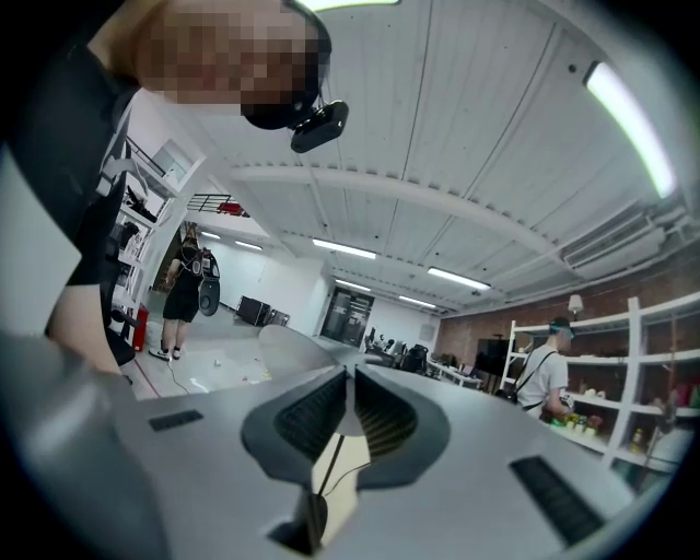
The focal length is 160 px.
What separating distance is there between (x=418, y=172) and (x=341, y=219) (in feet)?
5.226

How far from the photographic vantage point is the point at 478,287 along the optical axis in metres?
2.572

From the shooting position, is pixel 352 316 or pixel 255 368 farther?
pixel 352 316

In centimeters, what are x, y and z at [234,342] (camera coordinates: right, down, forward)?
(-254.0, 129.0, 300.2)

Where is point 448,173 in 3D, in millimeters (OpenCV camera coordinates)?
(985, -1119, 1344)

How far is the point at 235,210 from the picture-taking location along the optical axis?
4.613 meters

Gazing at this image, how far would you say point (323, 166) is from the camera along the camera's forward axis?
177.7 cm

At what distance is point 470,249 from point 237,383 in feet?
13.104

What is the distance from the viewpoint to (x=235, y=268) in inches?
184.51

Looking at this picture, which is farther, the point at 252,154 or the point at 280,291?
the point at 280,291

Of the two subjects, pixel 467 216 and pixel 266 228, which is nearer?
pixel 467 216

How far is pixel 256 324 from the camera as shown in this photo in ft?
14.289

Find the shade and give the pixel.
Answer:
(287,349)

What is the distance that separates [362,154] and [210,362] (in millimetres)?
3362

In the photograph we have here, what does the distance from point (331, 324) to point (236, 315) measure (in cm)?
304.7

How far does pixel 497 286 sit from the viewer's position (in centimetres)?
307.5

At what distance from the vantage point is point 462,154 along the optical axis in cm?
110.0

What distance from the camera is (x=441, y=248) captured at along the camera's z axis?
2.664 meters
